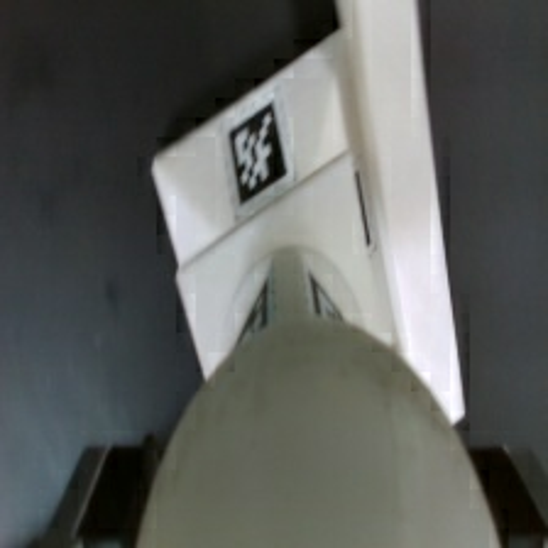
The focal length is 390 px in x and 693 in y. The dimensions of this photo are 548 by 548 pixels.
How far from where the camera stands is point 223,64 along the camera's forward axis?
0.541 feet

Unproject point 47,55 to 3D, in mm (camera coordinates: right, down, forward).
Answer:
(-94, -50, 159)

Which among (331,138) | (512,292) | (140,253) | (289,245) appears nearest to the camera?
(289,245)

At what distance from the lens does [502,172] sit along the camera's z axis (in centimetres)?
18.5

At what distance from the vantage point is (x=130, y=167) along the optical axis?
0.558 ft

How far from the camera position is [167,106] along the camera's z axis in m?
0.166

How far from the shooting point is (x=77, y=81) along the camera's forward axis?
16.2cm

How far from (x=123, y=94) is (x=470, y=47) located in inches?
5.98

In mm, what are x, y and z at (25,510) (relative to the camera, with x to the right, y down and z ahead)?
(-129, 69, 198)

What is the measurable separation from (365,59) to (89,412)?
0.516 ft

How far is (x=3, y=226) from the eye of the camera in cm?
17.1

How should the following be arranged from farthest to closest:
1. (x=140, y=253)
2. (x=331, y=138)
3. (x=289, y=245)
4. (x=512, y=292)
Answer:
(x=512, y=292), (x=140, y=253), (x=331, y=138), (x=289, y=245)

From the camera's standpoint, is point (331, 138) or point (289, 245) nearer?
point (289, 245)

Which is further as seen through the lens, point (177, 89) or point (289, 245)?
point (177, 89)

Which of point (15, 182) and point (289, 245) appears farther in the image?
point (15, 182)

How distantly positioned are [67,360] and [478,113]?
0.203 metres

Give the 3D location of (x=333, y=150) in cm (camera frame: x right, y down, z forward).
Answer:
(2.3, -2.7, 15.6)

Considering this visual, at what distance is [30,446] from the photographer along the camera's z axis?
192 mm

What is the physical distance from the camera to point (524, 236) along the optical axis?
7.57 inches

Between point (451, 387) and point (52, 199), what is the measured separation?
0.181 meters

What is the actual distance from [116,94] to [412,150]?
0.399 feet

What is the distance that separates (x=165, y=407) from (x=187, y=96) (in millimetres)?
87

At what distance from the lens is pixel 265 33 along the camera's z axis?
6.45 inches
